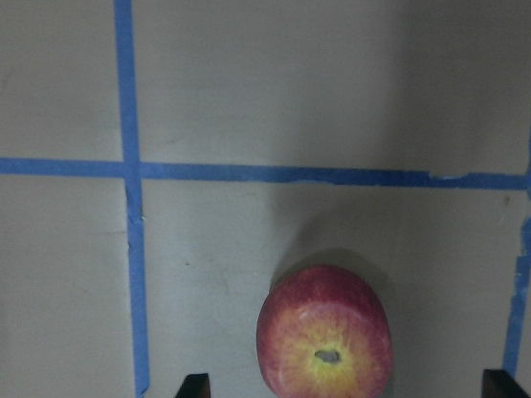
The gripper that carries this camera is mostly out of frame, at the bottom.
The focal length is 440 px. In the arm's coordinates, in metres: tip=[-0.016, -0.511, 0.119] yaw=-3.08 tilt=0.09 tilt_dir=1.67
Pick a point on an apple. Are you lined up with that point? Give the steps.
Apple: pixel (323, 337)
Going straight down, the gripper lands at: (334, 312)
Error right in the picture ≈ -0.005 m
Error up in the picture ≈ -0.012 m
Picture right, in the arm's axes = (cos(yaw), sin(yaw)) = (cos(-3.08), sin(-3.08)) = (-0.998, -0.062)
Picture up, in the arm's axes = (-sin(yaw), cos(yaw)) = (0.062, -0.998)
Move = error right × picture right + error up × picture up = -0.005 × (-0.998, -0.062) + (-0.012) × (0.062, -0.998) = (0.004, 0.012) m
Target = tip + move = (-0.016, -0.511) + (0.004, 0.012) = (-0.012, -0.499) m
Length of the move = √(0.004² + 0.012²) = 0.013 m
Lined up (within 0.02 m)? 0.013 < 0.02, so yes
